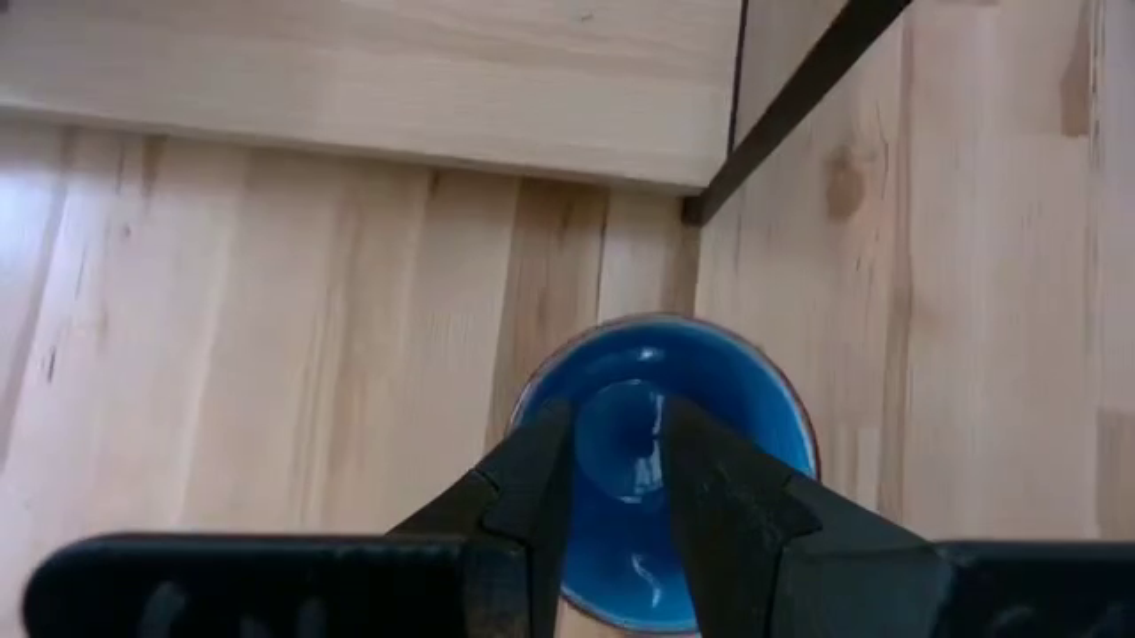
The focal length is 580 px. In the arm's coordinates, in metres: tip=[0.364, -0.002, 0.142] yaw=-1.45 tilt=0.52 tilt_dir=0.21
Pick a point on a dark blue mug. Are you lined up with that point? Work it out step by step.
Dark blue mug: pixel (651, 357)
Spot straight below the gripper: (617, 423)
Error right in the picture ≈ 0.010 m
Error up in the picture ≈ 0.020 m
Picture right, in the arm's axes = (cos(yaw), sin(yaw)) = (cos(-1.45), sin(-1.45)) = (0.121, -0.993)
Picture up, in the arm's axes = (-sin(yaw), cos(yaw)) = (0.993, 0.121)
Move = error right * picture right + error up * picture up = 0.010 * (0.121, -0.993) + 0.020 * (0.993, 0.121) = (0.021, -0.008) m
Target = tip + move = (0.364, -0.002) + (0.021, -0.008) = (0.385, -0.010) m
Distance to move = sqrt(0.021^2 + (-0.008)^2) = 0.022 m
Lined up (within 0.02 m)? 0.022 >= 0.02, so no
